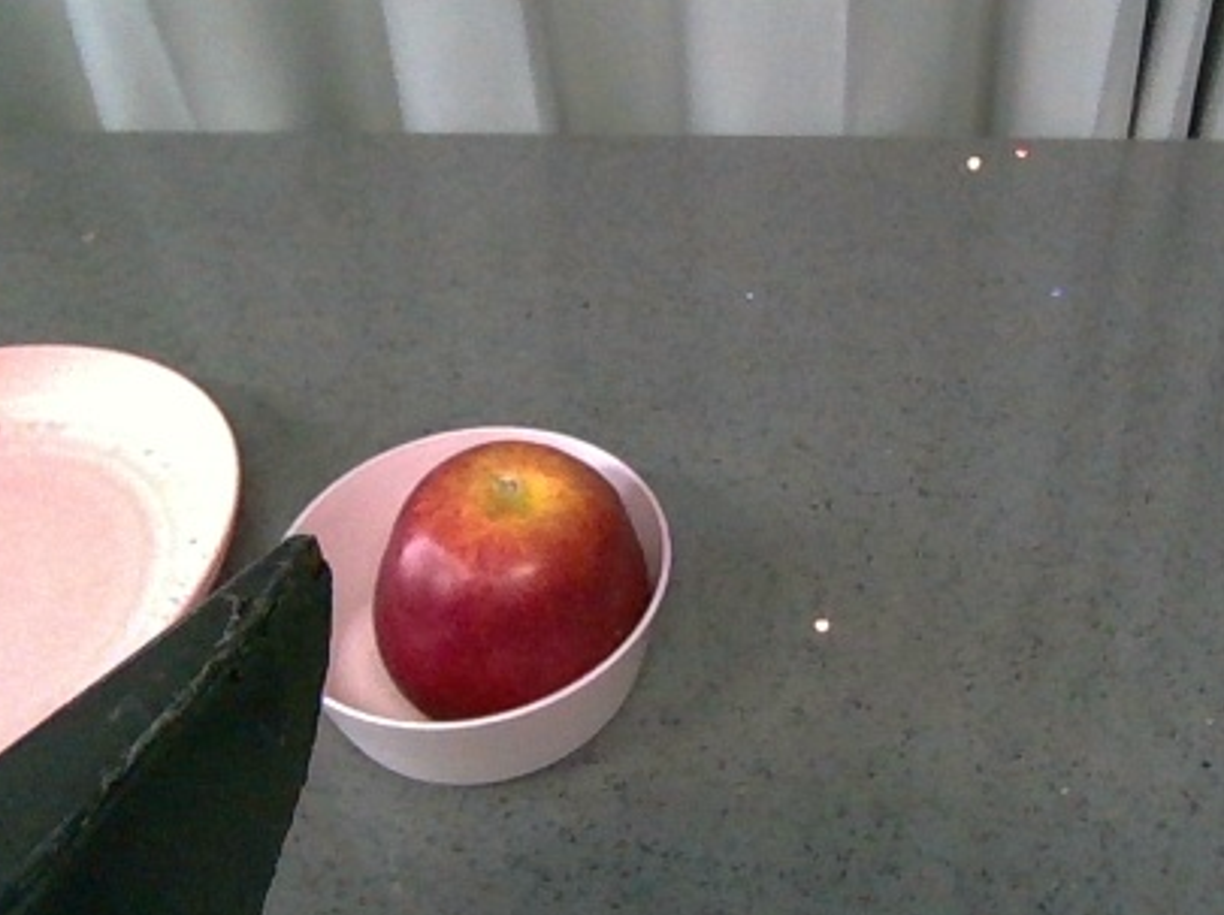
Input: Could you tell me whether the apple would fit into a gap 13 centimeters wide?
A. No
B. Yes
Output: B
Input: How far does the camera sit from the bowl?
A. 33.7 centimeters
B. 59.2 centimeters
Output: A
